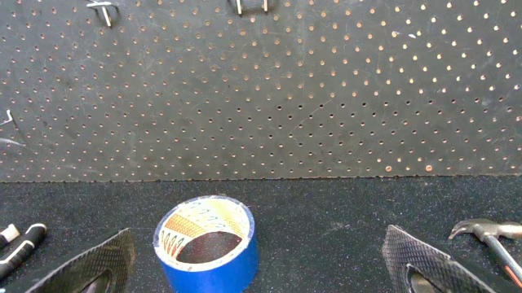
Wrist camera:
Prompt: How far in front of the end effector tip, along its axis, is the hammer (mm)? Just the number.
Response: 124

Prompt: How far in front of the end effector tip, along its axis, is the tape roll (mm)? Just the number.
Response: 130

Prompt: Vertical offset of the tape roll w.r.t. gripper axis, gripper frame. (Unit: mm)
Response: 153 down

Prompt: left or right of the gripper, the hammer?
Response: right

Prompt: How far to the side of the end effector does the tape roll lie (mm)?
Response: 61 left

